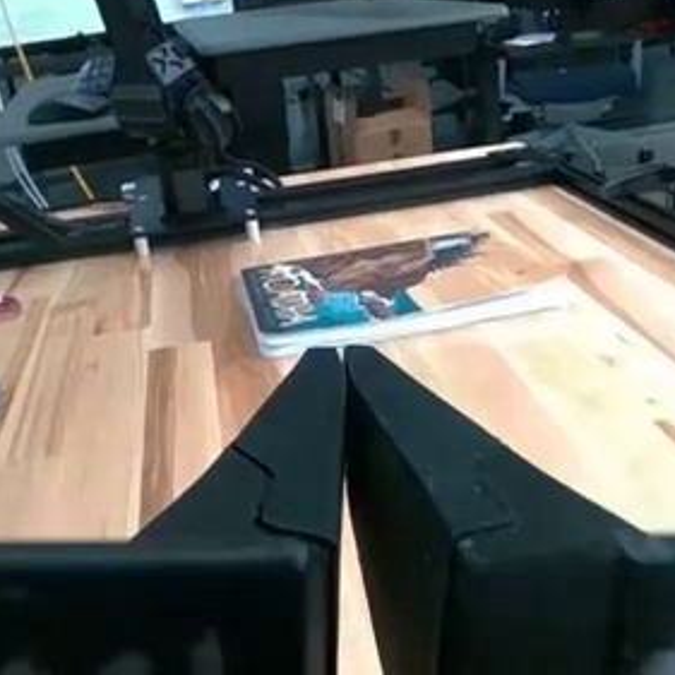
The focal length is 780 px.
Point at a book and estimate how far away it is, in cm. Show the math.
Pixel: (368, 294)
Edge pixels: (249, 315), (545, 264)
Size in the image = sqrt((545 - 249)**2 + (315 - 264)**2) = 300 px
True size ~ 22.9 cm
Depth = focal length * true size / size in the image = 780 * 22.9 / 300 = 59.5 cm
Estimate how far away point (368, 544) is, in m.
0.088
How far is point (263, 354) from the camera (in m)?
0.518
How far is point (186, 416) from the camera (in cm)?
45.9
